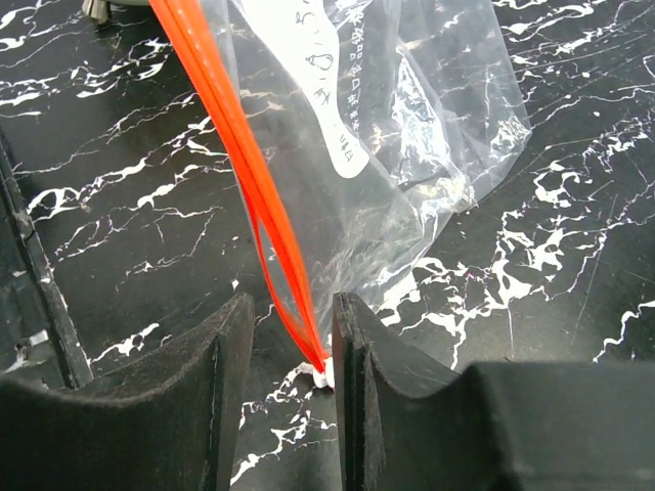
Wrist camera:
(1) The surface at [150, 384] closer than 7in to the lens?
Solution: Yes.
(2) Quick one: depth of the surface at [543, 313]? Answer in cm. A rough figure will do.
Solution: 27cm.
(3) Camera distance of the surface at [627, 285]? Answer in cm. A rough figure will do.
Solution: 28cm.
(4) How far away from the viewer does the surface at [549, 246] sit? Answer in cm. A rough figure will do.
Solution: 30cm.
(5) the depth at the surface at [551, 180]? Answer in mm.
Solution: 325mm.
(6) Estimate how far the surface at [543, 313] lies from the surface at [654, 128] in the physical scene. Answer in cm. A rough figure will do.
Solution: 20cm.
